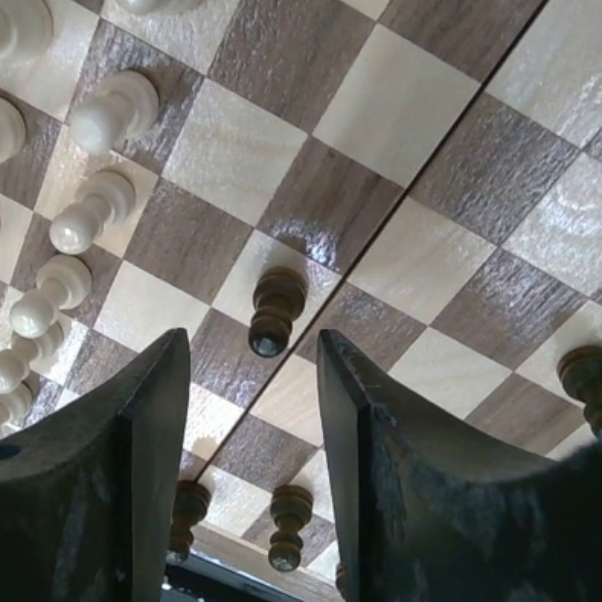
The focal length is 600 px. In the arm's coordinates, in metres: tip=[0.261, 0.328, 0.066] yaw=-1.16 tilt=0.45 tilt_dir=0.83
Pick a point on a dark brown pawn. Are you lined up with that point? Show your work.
Dark brown pawn: pixel (282, 291)
Going straight down, the gripper lands at: (251, 338)
Error right in the picture ≈ 0.005 m
Error up in the picture ≈ 0.004 m
Picture right, in the arm's axes = (cos(yaw), sin(yaw)) = (cos(-1.16), sin(-1.16)) = (0.399, -0.917)
Picture up, in the arm's axes = (-sin(yaw), cos(yaw)) = (0.917, 0.399)
Move = error right · picture right + error up · picture up = 0.005 · (0.399, -0.917) + 0.004 · (0.917, 0.399) = (0.006, -0.003) m
Goal = tip + move = (0.261, 0.328) + (0.006, -0.003) = (0.267, 0.325) m
Distance to move = √(0.006² + (-0.003)²) = 0.007 m
Lined up (within 0.02 m)? 0.007 < 0.02, so yes
